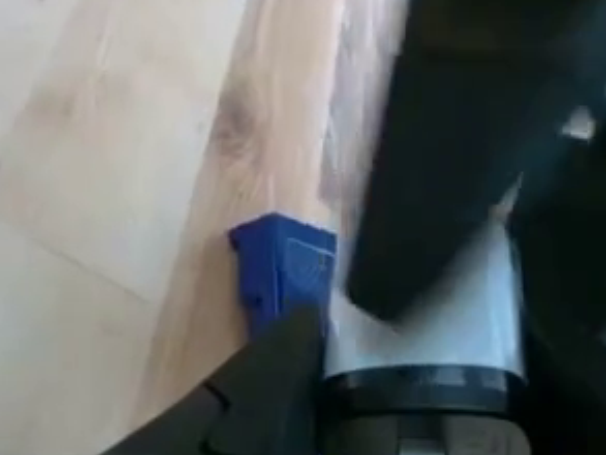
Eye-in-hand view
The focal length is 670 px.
Under 40 millimeters from the camera, the grey charger at (418,350)? (yes/no)
=> No.
What is the distance between the point at (437,391) and the point at (29,236), measured point to point (mm)? Just the number.
=> 88
Say the depth of the point at (17,267). Report lengths in mm. Just the number.
=> 129
Range to the point at (147,298) (mm)? Just the number.
=> 149
Give the depth of the point at (114,131) relative to the camera. Report lengths in mm. Just the number.
=> 156
